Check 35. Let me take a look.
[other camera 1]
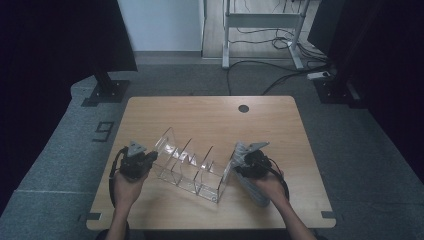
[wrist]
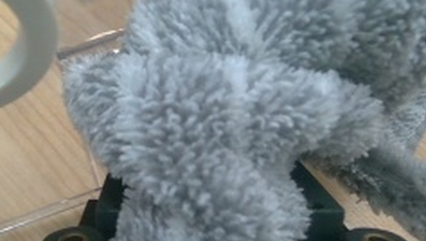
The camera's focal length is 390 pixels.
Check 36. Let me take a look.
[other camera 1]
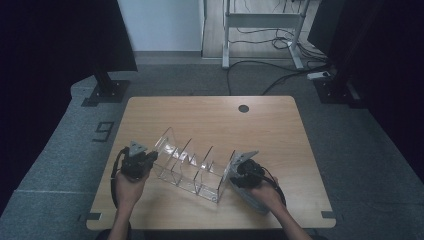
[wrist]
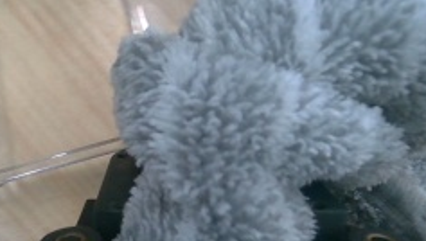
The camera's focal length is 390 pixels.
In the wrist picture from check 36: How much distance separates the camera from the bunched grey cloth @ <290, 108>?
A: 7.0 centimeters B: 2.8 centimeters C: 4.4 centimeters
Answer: A
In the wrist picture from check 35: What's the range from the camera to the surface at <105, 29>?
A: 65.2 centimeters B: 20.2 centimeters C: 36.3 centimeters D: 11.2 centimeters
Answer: B
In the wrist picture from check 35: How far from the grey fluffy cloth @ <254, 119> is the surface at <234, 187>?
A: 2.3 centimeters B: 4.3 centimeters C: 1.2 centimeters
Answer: C
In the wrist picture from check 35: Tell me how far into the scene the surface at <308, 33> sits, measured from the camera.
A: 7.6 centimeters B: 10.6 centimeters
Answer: A
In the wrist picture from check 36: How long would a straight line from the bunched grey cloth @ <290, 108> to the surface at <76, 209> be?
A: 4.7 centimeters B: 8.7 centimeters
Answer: B
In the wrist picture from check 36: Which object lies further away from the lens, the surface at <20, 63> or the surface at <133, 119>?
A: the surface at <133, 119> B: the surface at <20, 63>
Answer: B
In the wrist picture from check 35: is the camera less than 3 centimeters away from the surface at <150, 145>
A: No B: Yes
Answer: A
